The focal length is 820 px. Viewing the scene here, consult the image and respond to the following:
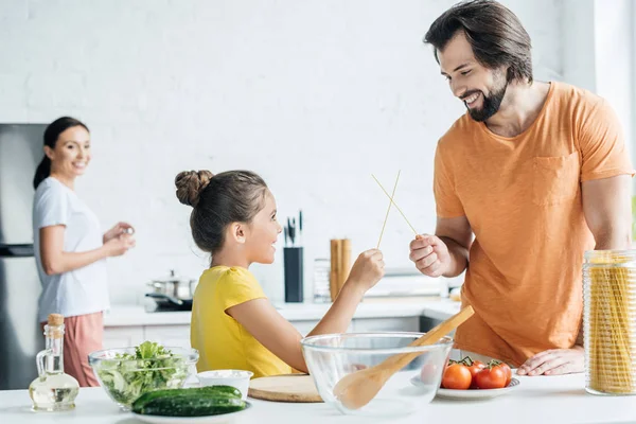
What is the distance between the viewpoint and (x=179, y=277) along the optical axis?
3.80 meters

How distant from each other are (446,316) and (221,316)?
1639 mm

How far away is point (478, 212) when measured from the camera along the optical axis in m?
2.30

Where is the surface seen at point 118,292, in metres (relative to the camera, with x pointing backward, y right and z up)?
(-4.07, -0.99, -0.40)

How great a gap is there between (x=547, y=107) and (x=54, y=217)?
2006mm

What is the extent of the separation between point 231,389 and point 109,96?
9.60 ft

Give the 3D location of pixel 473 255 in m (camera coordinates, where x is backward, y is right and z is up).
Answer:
(-2.39, 0.45, -0.13)

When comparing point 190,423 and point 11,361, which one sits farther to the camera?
point 11,361

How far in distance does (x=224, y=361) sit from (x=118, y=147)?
236 cm

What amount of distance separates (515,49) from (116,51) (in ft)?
7.98

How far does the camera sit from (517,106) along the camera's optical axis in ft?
7.36

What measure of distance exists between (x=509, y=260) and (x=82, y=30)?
2.68 m

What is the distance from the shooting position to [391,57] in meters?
4.38

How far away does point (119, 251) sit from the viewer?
3.49m

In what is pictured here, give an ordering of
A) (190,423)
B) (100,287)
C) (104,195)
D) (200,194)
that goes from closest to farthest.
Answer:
(190,423) → (200,194) → (100,287) → (104,195)

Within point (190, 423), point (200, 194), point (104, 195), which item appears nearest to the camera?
point (190, 423)

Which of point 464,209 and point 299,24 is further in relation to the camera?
point 299,24

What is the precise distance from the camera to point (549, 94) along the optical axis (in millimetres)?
2193

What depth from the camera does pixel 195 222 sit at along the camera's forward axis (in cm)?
218

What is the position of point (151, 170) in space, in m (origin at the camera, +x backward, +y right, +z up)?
(-4.10, -0.83, 0.21)

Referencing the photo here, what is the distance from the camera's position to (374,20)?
14.3ft

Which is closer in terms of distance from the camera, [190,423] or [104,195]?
[190,423]

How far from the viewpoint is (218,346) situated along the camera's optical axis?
1.95 meters
